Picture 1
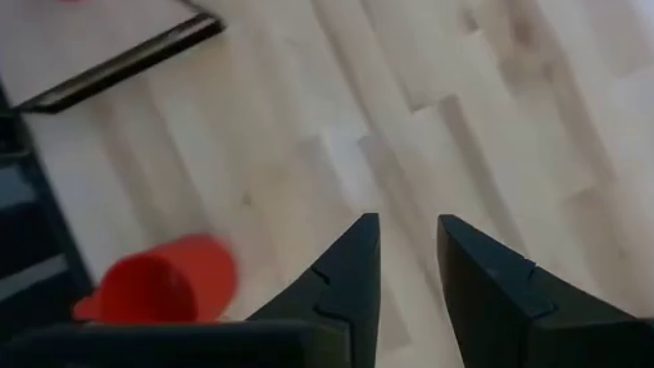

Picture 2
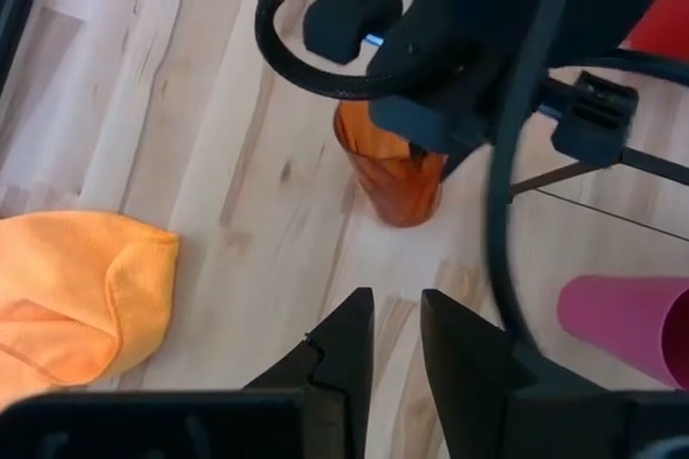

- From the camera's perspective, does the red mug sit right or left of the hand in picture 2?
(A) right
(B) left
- A
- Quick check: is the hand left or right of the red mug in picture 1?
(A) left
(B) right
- B
